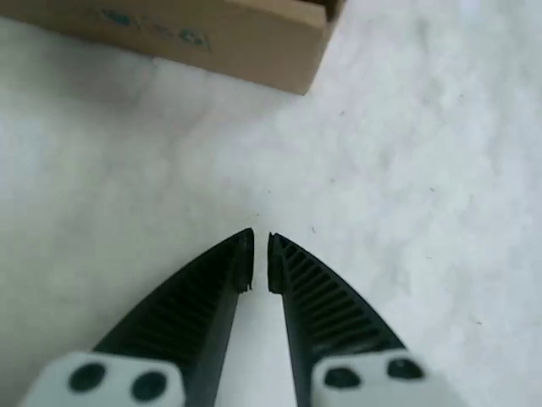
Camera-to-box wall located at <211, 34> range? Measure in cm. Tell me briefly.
Estimated at 11.8 cm.
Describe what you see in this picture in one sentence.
Two ridged gripper fingers point over a pale, lightly marked surface, with part of a brown cardboard box at the top left.
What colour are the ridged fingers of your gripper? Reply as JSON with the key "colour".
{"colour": "black"}
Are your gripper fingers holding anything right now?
No, your gripper fingers are empty, with a gap between their tips.
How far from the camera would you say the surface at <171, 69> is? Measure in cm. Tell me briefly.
Somewhere near 15.4 cm.
